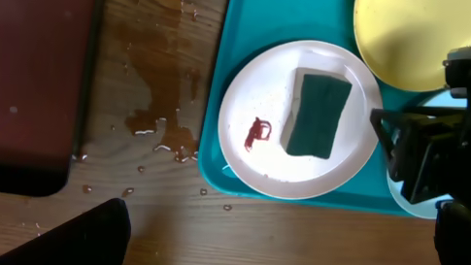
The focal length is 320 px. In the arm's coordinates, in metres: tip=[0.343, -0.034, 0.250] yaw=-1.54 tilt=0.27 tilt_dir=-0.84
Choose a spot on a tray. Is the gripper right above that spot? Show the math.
Tray: pixel (272, 12)
Where the gripper would land: (231, 69)
Error right in the picture ≈ 0.043 m
Error up in the picture ≈ 0.060 m
Picture right, in the arm's axes = (cos(yaw), sin(yaw)) = (cos(-1.54), sin(-1.54)) = (0.031, -1.000)
Picture up, in the arm's axes = (-sin(yaw), cos(yaw)) = (1.000, 0.031)
Move = error right × picture right + error up × picture up = 0.043 × (0.031, -1.000) + 0.060 × (1.000, 0.031) = (0.061, -0.041) m
Goal = tip + move = (0.343, -0.034) + (0.061, -0.041) = (0.404, -0.075) m
Length of the move = √(0.061² + (-0.041)²) = 0.073 m
Lined up (within 0.02 m)? 0.073 ≥ 0.02, so no
